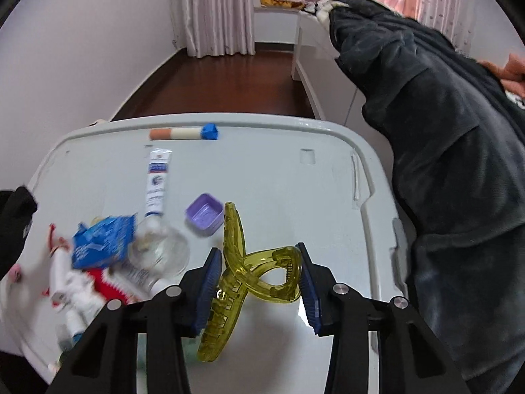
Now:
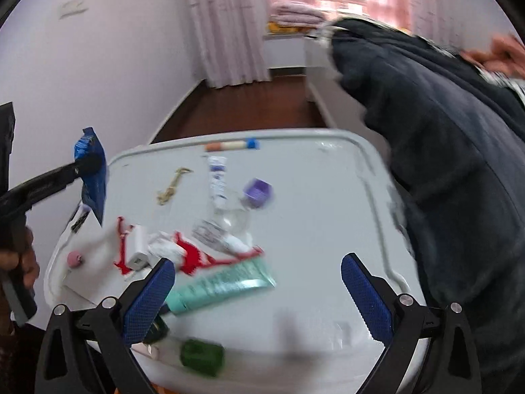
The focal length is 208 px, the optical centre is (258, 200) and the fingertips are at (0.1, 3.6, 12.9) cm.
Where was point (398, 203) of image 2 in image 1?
[403, 248]
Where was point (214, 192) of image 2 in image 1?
[148, 205]
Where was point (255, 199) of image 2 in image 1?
[203, 223]
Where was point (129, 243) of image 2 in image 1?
[51, 273]
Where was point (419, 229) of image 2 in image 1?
[425, 290]
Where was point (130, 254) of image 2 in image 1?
[52, 288]
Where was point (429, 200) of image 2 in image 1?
[445, 252]
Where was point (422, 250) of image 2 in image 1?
[423, 315]
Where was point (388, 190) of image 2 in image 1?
[391, 223]
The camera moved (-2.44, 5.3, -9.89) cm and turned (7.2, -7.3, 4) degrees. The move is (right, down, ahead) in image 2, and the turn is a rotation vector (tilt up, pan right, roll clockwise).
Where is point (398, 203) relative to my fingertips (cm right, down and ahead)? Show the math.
Same point in image 1: (403, 248)
Lens distortion: too large to triangulate
Depth by eye: about 25.0 cm
Right of the camera: about 20.2 cm
Down from the camera: about 0.4 cm
Offset = (right, down, depth) - fingertips = (20.2, 0.4, 25.0) - (0.1, 3.6, 12.9) = (20.1, -3.2, 12.1) cm
Between the fingers? no
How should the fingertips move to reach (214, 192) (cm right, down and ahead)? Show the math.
Same point in image 1: (148, 205)
Lens distortion: large, but it mostly cancels out here
Corrected for the turn = (148, 205) rotated by (-7.2, 7.3, -4) degrees = (180, 237)
Parallax in y = 237 - 192 = 45 px
Pixels from centre = 237 - 200 = 37 px
Depth = (focal length * move down - pixels from centre * move ahead) / parallax = (208 * 5.3 - 37 * (-9.89)) / 45 = (1102.4 - (-365.93)) / 45 = 1468.33 / 45 = 32.6 cm
Right of the camera: about -7.0 cm
Down from the camera: about -1.4 cm
Offset = (right, down, depth) - fingertips = (-7.0, -1.4, 32.6) - (0.1, 3.6, 12.9) = (-7.1, -5.0, 19.7) cm
Between the fingers? no
